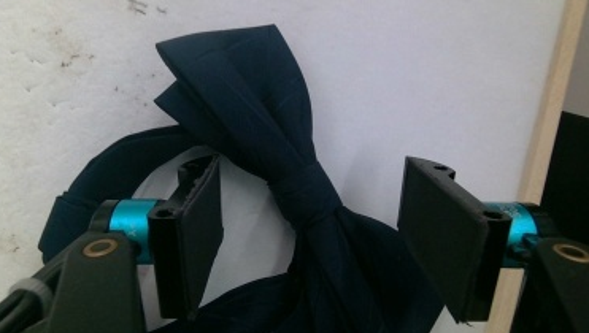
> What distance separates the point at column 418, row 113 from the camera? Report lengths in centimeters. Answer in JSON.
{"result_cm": 14}
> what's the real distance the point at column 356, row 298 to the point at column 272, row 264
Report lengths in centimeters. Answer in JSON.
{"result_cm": 4}
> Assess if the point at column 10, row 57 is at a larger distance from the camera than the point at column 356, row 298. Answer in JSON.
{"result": true}
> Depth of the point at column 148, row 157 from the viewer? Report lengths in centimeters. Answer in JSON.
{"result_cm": 9}
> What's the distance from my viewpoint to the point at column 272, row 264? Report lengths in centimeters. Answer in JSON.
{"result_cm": 12}
